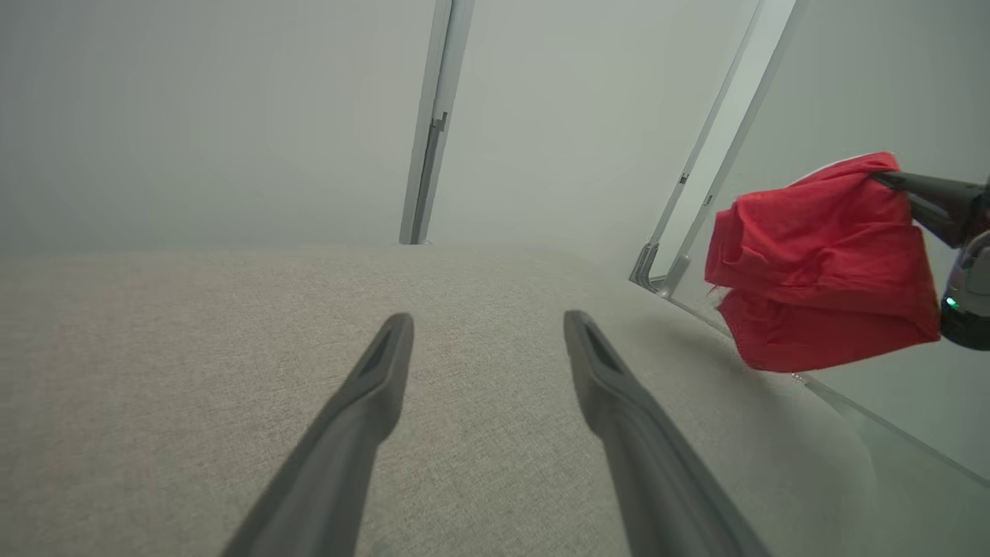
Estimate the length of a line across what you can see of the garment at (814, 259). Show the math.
True span ≈ 15.6 cm
Edge pixels: (795, 183), (841, 364)
Apparent span = √((841 − 795)² + (364 − 183)²) = 187 px
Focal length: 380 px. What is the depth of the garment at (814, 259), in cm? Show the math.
Distance = focal length × true span / apparent span = 380 × 15.6 / 187 = 31.7 cm
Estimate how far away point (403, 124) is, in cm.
66.1
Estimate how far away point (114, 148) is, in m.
0.45
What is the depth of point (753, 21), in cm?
104.3
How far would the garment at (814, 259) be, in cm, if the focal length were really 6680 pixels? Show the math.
Distance = focal length × true span / apparent span = 6680 × 15.6 / 187 = 557.3 cm
